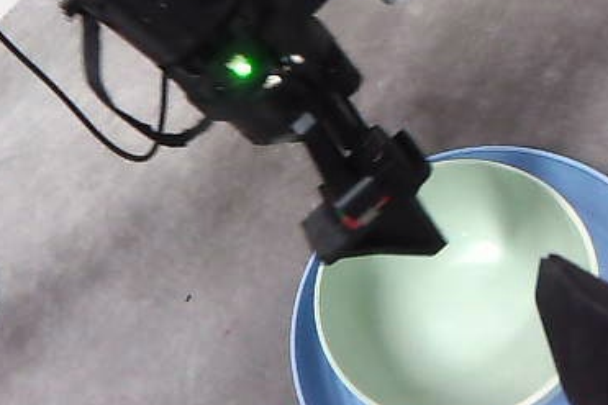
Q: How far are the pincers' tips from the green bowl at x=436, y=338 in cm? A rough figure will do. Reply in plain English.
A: I estimate 30 cm.
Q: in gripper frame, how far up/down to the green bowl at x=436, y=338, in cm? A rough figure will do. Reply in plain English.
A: Move the gripper 19 cm down.
